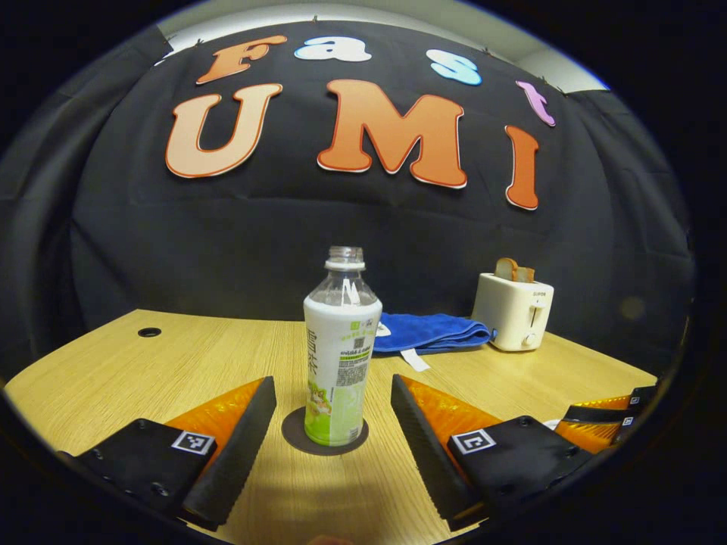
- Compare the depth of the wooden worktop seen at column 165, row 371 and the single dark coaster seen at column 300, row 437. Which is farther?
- The wooden worktop
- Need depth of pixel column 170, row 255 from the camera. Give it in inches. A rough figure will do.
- 18in
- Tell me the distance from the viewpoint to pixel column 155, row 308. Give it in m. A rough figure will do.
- 0.46m
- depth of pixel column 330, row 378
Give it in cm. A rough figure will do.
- 17cm
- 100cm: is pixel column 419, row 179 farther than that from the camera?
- Nope
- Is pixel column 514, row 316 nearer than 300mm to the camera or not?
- Nope
